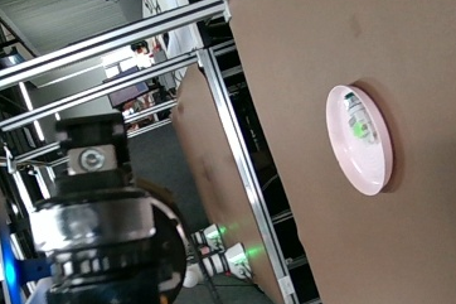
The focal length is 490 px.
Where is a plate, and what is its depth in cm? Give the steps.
Pixel: (357, 125)
Edges: (342, 85), (377, 192)
Apparent span = sqrt((377 - 342)**2 + (192 - 85)**2) = 113 px
Actual span ~ 17.7 cm
Distance = focal length * actual span / apparent span = 490 * 17.7 / 113 = 76.8 cm
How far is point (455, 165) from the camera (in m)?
0.578
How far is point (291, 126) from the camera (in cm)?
112.9
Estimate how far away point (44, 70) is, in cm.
132.4
